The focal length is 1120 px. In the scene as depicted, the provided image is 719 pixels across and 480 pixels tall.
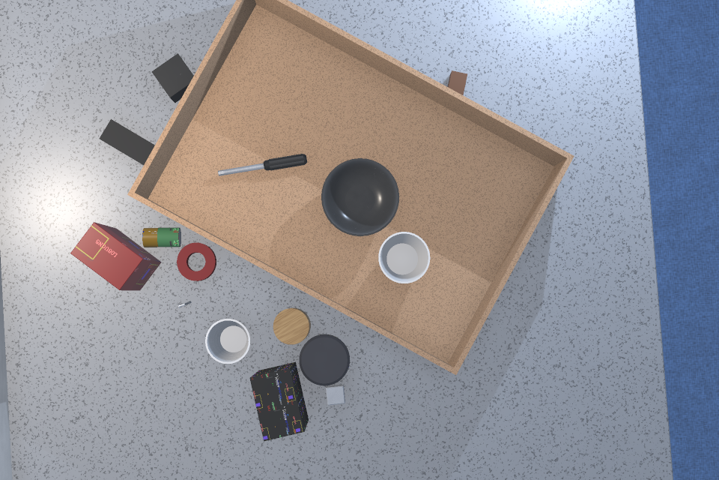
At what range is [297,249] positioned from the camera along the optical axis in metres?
1.906

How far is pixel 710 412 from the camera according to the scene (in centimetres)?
273.0

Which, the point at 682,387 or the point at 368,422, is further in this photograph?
the point at 682,387

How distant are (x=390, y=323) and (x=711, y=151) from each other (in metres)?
1.241

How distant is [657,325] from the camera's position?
1907 mm

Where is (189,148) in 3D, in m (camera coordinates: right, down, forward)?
(-0.291, -0.157, 1.913)

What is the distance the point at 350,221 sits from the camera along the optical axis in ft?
6.229

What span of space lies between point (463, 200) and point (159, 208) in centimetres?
51.4

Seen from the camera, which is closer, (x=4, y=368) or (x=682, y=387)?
(x=4, y=368)

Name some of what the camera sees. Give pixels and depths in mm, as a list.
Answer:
- cube (335, 394): 1868 mm
- block (457, 82): 1890 mm

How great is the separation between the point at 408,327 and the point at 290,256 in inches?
9.19

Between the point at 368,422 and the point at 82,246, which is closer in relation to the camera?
the point at 82,246

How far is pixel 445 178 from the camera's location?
191.4 centimetres

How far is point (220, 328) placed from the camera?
186.9cm

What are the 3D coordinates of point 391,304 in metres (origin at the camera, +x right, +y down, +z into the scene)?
(0.054, 0.110, 1.903)

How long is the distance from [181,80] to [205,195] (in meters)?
0.197

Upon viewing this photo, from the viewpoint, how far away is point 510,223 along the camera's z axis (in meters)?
1.911

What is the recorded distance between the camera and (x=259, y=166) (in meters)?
1.898
